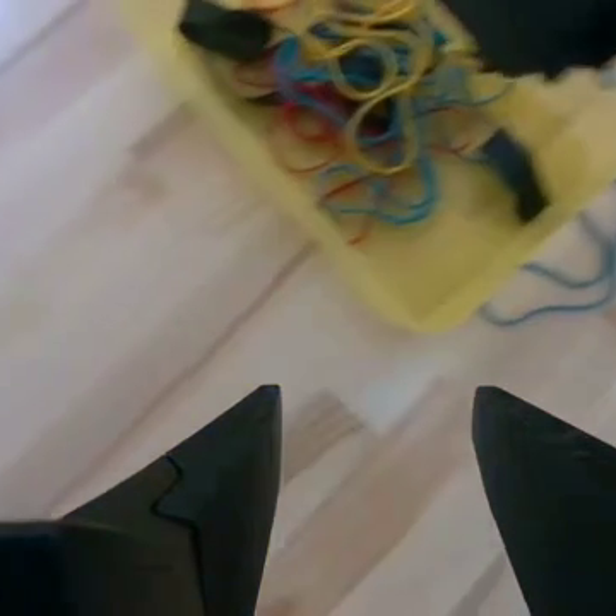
42 centimetres forward along the gripper axis — would that still leave it short of the yellow tray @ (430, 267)? Answer yes or no.
no
From the jaws, how far left or right is the yellow tray? Measure in cm. Round it. Don't use digits.
right by five centimetres
